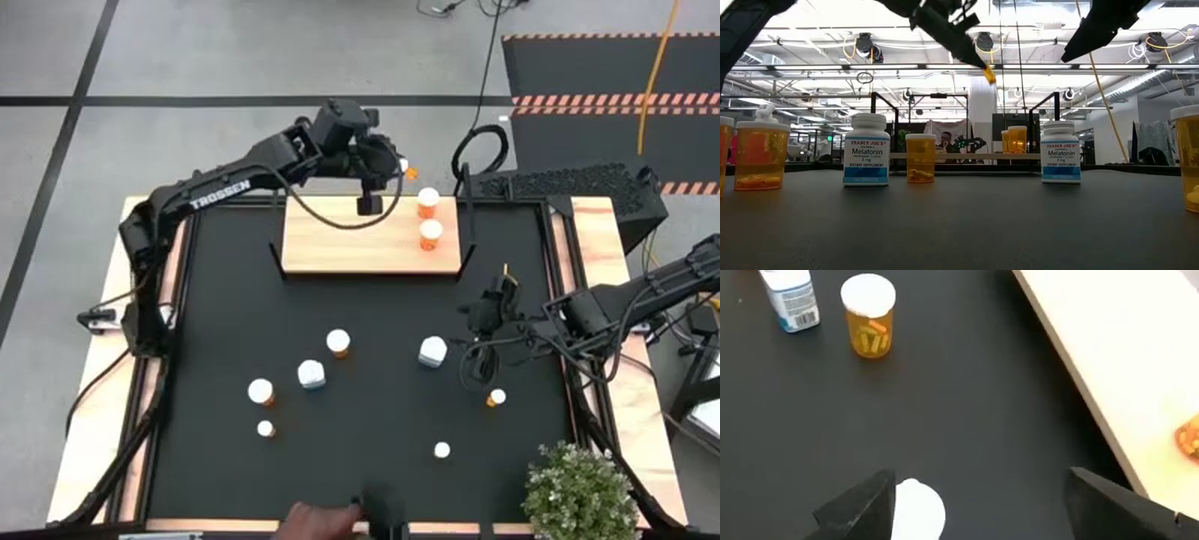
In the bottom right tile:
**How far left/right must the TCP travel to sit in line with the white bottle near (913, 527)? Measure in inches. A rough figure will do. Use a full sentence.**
Measured sideways from the fingers, the position of the white bottle near (913, 527) is 1 inch to the left.

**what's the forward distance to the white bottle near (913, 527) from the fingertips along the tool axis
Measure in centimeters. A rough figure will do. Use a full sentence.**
The white bottle near (913, 527) lies ahead of the gripper tips, along the gripper axis, by 7 centimeters.

